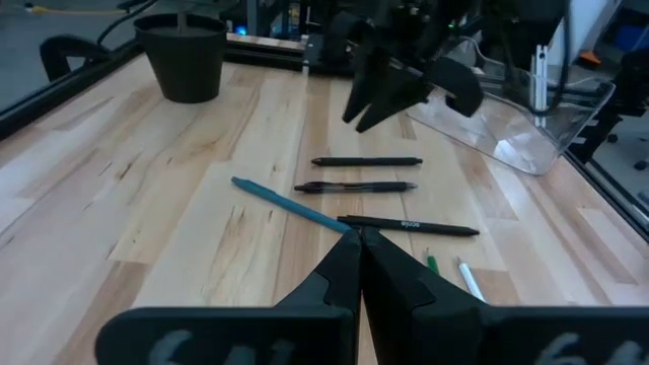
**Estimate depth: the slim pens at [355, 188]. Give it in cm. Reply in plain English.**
The range from the camera to the slim pens at [355, 188] is 36.9 centimetres.

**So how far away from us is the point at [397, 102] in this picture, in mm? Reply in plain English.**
The camera sees the point at [397, 102] at a depth of 344 millimetres.

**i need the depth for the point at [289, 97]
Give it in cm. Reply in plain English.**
From the viewpoint of this photo, the point at [289, 97] is 54.3 centimetres away.

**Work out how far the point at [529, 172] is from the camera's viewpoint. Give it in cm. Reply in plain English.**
The point at [529, 172] has a depth from the camera of 44.8 centimetres.

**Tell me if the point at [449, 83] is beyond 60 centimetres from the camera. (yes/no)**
No.

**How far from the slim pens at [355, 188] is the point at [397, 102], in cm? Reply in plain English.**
The vector from the point at [397, 102] to the slim pens at [355, 188] has a length of 10.2 centimetres.

